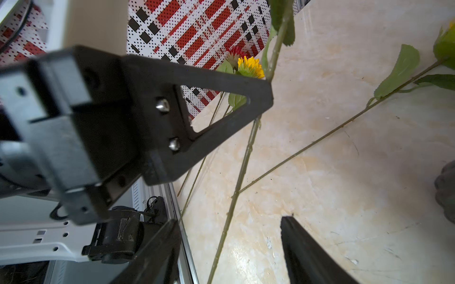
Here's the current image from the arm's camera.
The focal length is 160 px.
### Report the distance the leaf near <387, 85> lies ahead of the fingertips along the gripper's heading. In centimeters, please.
23.3 centimeters.

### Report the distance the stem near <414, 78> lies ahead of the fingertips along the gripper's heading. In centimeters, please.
22.3 centimeters.

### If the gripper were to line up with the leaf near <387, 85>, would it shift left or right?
Right.

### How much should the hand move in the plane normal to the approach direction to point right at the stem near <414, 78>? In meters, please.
Right: 0.311 meters and up: 0.055 meters.

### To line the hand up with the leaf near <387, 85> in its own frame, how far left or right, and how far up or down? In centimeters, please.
Right: 28.0 centimeters and up: 4.2 centimeters.

